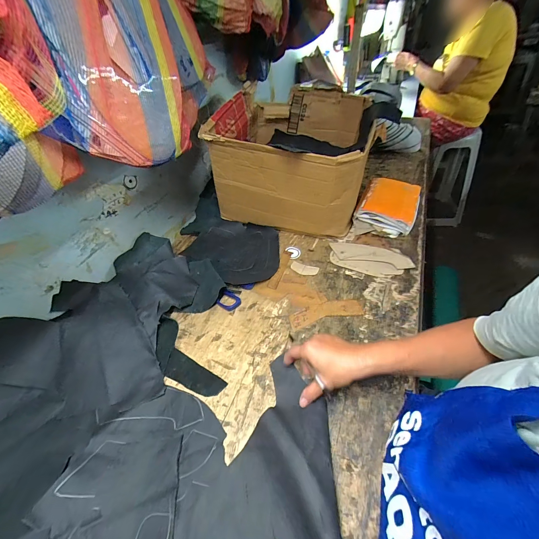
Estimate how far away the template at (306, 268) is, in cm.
59.9
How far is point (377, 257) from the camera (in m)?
0.595
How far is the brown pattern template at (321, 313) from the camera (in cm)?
51.0
